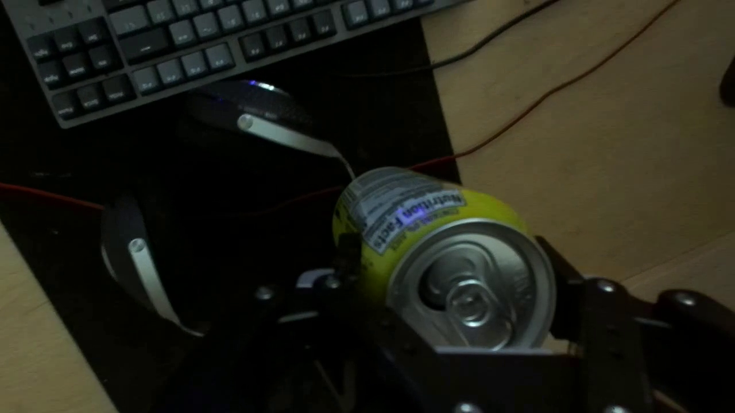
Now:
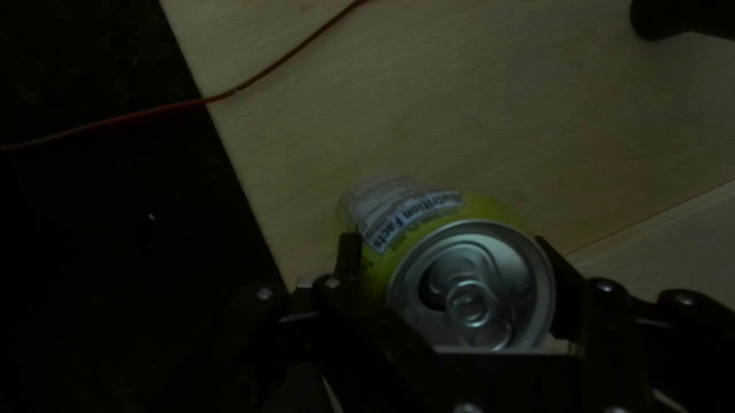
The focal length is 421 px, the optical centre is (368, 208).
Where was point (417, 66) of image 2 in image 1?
[580, 129]
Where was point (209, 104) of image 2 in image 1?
[457, 158]
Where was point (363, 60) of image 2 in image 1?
[548, 127]
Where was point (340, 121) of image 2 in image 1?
[531, 165]
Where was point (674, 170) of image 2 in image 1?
out of view
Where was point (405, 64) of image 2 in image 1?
[573, 128]
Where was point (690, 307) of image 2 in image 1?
on the gripper
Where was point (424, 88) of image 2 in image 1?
[584, 142]
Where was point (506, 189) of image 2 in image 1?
[635, 208]
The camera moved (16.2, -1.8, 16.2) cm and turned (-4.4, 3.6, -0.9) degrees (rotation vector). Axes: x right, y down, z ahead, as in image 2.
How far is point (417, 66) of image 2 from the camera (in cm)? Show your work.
In image 1: (580, 129)
Lens distortion: small
With the camera's turn undone = (580, 129) rotated by (4.4, -3.6, 0.9) degrees = (552, 101)
Parallax in x = 552 - 417 = 135 px
Pixels from centre = 552 - 368 = 184 px
Depth = (focal length * move right - pixels from centre * move ahead) / parallax = (421 * 16.2 - 184 * 16.2) / 135 = (6820.2 - 2980.8) / 135 = 3839.4 / 135 = 28.4 cm
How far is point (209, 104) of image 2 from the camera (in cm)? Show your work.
In image 1: (457, 158)
Lens distortion: small
With the camera's turn undone = (457, 158) rotated by (4.4, -3.6, 0.9) degrees = (432, 127)
Parallax in x = 432 - 209 = 223 px
Pixels from centre = 432 - 368 = 64 px
Depth = (focal length * move right - pixels from centre * move ahead) / parallax = (421 * 16.2 - 64 * 16.2) / 223 = (6820.2 - 1036.8) / 223 = 5783.4 / 223 = 25.9 cm
